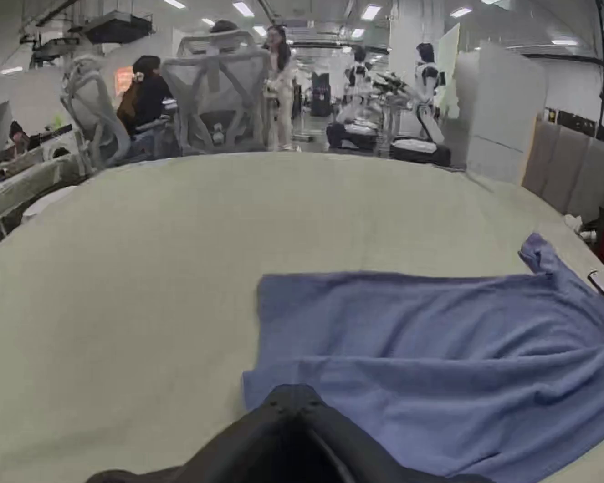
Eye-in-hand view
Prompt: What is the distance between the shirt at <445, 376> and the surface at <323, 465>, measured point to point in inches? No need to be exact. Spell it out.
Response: seven inches

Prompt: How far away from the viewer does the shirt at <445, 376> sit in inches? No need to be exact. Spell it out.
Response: seven inches

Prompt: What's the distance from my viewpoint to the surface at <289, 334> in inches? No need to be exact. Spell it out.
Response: nine inches

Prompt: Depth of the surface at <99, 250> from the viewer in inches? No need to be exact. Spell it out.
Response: fourteen inches

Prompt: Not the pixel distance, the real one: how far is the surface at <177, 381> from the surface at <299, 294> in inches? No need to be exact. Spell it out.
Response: six inches

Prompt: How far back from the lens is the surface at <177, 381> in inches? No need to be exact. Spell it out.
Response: seven inches

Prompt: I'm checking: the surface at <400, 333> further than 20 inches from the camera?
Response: no

